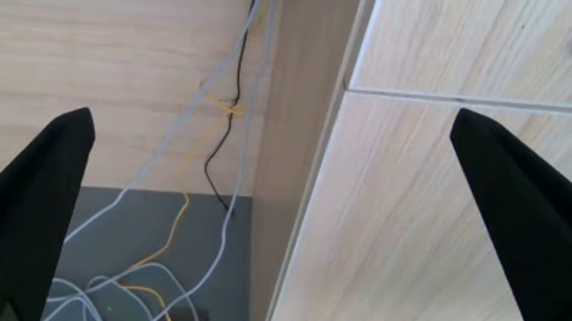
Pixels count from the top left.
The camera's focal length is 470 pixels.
The camera is separated from the spot at (255, 225) by 41.4 inches.
In camera coordinates, the spot at (460, 78) has a depth of 16.1 inches.
The spot at (326, 230) has a depth from the camera of 21.6 inches.
Taking depth into account, the spot at (326, 230) and the spot at (460, 78) are 9.0 inches apart.
The range from the camera to the spot at (372, 35) is 14.4 inches.
The image puts the spot at (175, 174) at a depth of 47.9 inches.
In camera coordinates, the spot at (111, 254) has a depth of 44.2 inches.
The distance between the lens and the spot at (35, 76) is 38.2 inches.
